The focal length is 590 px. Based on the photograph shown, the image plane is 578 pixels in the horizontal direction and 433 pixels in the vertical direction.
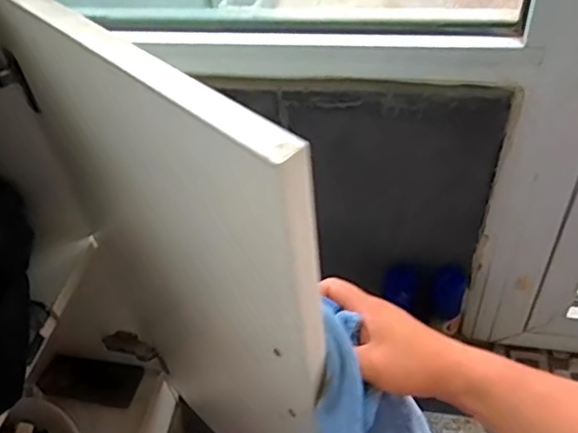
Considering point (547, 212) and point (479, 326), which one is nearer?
point (547, 212)

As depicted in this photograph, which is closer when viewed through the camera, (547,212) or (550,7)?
(550,7)

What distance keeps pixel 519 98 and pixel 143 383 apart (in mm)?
682

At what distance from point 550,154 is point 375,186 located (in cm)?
23.6

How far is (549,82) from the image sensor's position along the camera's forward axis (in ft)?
2.249

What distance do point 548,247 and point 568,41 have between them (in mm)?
338

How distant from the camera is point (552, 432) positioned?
0.388 m

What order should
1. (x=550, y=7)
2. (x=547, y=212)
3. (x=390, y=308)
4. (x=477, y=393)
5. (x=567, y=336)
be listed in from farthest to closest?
(x=567, y=336), (x=547, y=212), (x=550, y=7), (x=390, y=308), (x=477, y=393)

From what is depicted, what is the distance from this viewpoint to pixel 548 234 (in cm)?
85.3

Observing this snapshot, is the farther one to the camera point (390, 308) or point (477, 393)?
point (390, 308)

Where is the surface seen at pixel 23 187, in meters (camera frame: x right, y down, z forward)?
(-0.300, -0.032, 0.662)

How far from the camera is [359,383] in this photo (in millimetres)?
415

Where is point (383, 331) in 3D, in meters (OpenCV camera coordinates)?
(0.070, 0.085, 0.429)

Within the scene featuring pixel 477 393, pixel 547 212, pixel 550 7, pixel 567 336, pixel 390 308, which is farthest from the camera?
pixel 567 336

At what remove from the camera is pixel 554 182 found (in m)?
0.779

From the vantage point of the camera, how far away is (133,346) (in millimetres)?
885

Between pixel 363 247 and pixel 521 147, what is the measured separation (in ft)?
0.959

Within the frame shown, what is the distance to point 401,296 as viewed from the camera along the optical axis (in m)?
0.913

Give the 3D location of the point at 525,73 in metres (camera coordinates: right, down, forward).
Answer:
(0.268, -0.162, 0.680)

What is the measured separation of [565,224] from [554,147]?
0.145 m

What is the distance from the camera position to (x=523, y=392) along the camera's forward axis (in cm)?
39.6

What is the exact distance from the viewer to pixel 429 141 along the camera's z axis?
0.762 metres

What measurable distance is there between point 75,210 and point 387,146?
0.413 metres
